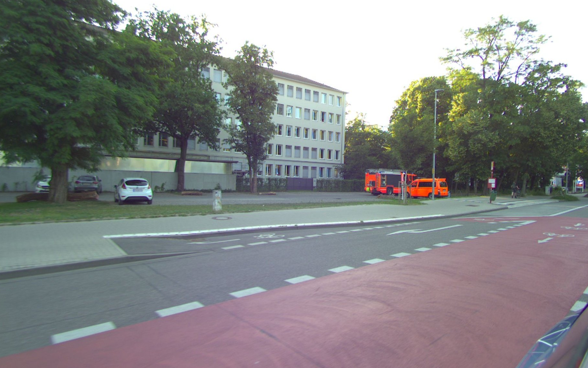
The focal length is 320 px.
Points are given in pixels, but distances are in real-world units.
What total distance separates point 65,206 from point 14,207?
1875 millimetres

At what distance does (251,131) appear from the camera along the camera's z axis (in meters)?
32.8

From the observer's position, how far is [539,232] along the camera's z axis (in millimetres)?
10540

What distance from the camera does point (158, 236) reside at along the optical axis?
8.61 meters

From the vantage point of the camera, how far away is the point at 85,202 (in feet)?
58.6

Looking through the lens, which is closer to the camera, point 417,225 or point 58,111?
point 417,225

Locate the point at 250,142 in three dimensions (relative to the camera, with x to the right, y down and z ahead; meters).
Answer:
(-4.93, -4.53, 36.40)

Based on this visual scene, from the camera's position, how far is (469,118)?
37.3 metres

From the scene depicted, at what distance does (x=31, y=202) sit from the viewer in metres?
16.7

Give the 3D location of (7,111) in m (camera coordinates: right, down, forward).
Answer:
(-11.68, -2.85, 12.95)

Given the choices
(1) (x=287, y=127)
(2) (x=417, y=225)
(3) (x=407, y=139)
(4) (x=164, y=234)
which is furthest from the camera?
(1) (x=287, y=127)

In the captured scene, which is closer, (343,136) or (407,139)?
(407,139)

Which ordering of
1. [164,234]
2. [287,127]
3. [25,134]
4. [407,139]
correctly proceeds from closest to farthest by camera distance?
[164,234] → [25,134] → [407,139] → [287,127]

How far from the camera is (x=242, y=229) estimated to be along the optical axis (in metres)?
10.2

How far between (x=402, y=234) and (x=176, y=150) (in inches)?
1537

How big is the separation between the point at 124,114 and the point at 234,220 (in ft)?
34.7

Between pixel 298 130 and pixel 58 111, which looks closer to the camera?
pixel 58 111

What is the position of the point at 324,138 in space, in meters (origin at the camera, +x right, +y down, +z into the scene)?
(5.41, -7.92, 58.00)

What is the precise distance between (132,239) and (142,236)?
433mm

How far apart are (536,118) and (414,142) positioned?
25.4 metres

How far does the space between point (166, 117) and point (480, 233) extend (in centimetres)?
2774

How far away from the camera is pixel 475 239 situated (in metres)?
8.97

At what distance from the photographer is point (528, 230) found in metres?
11.2
